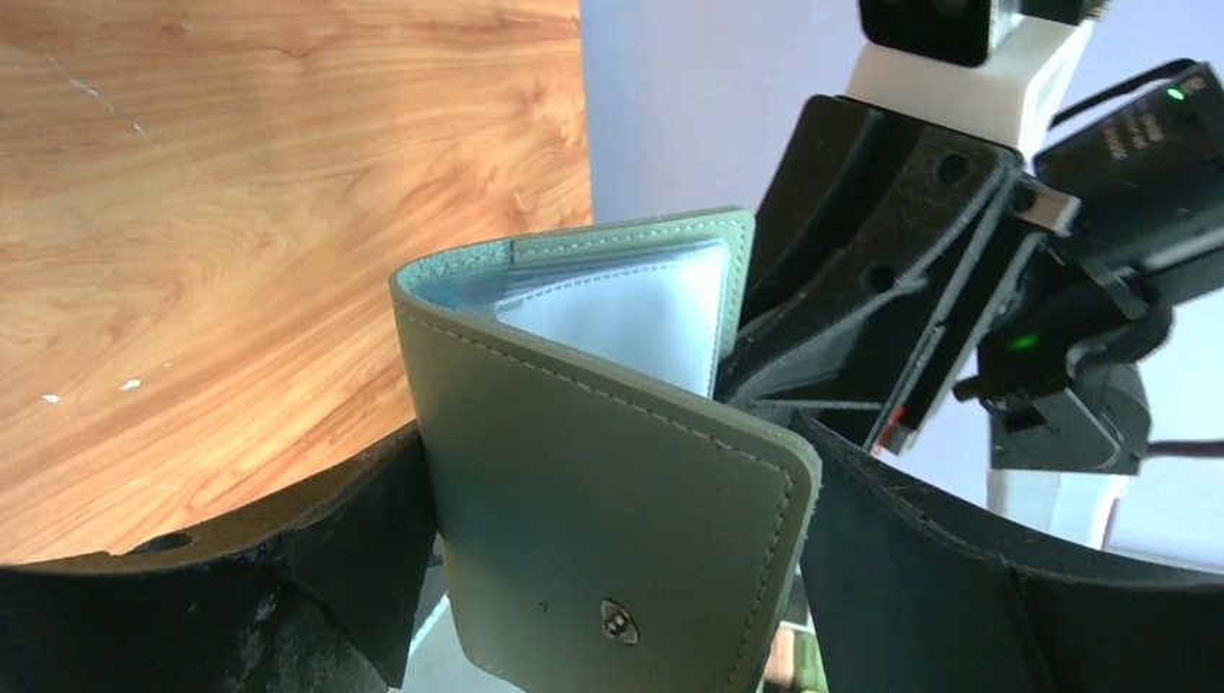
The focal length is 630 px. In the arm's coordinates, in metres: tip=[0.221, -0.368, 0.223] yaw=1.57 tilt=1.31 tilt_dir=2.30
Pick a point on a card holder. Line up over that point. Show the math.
Card holder: at (627, 494)
Going straight down, the gripper lands at: (54, 356)
Gap right in the picture ≈ -0.050 m, ignoring height (the point only appears right of the landing spot because of the viewpoint)
Gap up in the picture ≈ 0.005 m, ignoring height (the point only appears below the landing spot because of the viewpoint)
Picture right, in the arm's axes = (cos(yaw), sin(yaw)) = (cos(1.57), sin(1.57)) = (0.001, 1.000)
Picture up, in the arm's axes = (-sin(yaw), cos(yaw)) = (-1.000, 0.001)
Move = gap right × picture right + gap up × picture up = -0.050 × (0.001, 1.000) + 0.005 × (-1.000, 0.001) = (-0.005, -0.050) m
Target = tip + move = (0.221, -0.368) + (-0.005, -0.050) = (0.216, -0.418) m
Length of the move = √((-0.005)² + (-0.050)²) = 0.050 m
Already lined up (within 0.02 m)? 0.050 ≥ 0.02, so no
